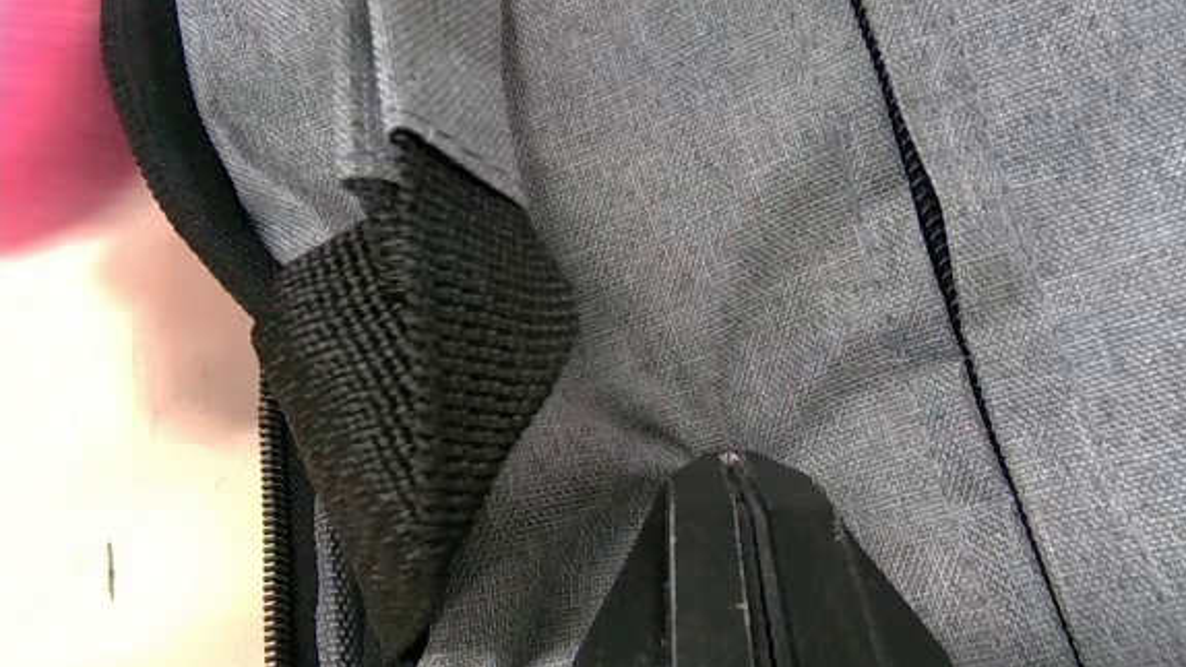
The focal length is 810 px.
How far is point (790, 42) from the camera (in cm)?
9.4
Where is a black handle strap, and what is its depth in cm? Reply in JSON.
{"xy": [416, 331], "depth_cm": 7.0}
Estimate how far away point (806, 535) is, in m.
0.07
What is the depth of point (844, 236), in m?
0.10
